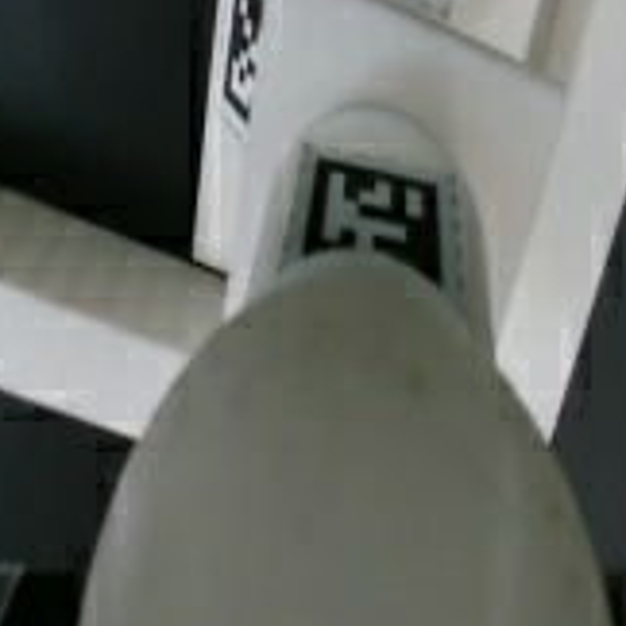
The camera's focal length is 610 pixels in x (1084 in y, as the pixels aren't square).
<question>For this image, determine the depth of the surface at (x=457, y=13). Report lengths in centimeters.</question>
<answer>15.3 centimeters from the camera.</answer>
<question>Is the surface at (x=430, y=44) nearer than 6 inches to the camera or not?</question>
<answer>Yes</answer>
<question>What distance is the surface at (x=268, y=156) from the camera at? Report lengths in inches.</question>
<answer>That's 4.7 inches.</answer>
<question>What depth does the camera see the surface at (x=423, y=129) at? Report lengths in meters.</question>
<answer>Approximately 0.116 meters.</answer>
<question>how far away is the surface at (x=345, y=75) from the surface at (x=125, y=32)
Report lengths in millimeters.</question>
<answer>Roughly 89 millimeters.</answer>
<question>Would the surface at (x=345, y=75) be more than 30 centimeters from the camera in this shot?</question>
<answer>No</answer>
